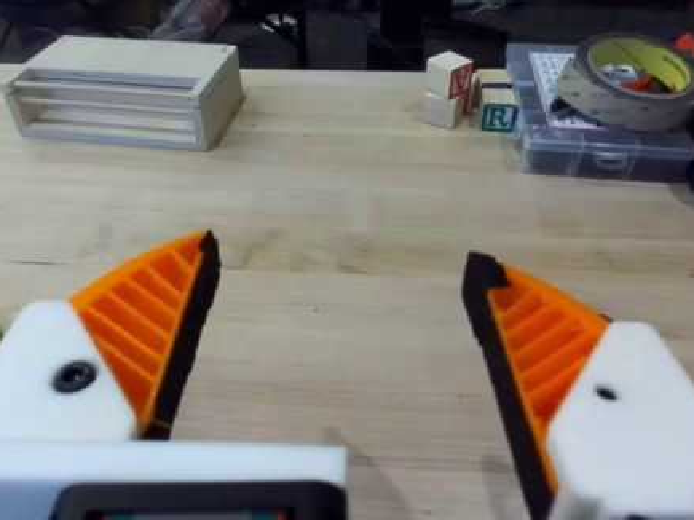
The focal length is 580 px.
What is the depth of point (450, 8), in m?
2.853
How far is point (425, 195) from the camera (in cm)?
46.7
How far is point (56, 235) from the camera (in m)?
0.434
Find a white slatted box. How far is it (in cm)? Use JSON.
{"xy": [131, 91], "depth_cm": 51.9}
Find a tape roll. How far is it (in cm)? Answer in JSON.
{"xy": [624, 107], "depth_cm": 46.1}
